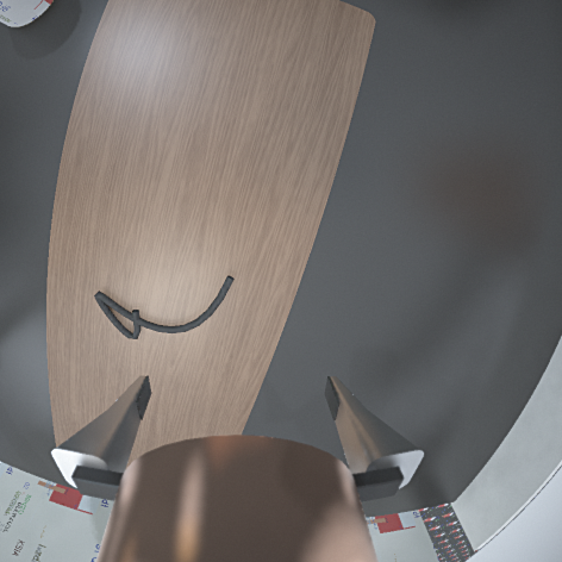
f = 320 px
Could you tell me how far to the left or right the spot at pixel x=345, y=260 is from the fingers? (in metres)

right by 0.097

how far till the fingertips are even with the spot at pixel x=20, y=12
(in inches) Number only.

5.3

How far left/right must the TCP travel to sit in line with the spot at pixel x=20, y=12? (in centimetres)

left by 19.9

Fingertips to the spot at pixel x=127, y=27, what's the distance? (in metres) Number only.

0.294

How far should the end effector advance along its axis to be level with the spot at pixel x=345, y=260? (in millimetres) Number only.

160

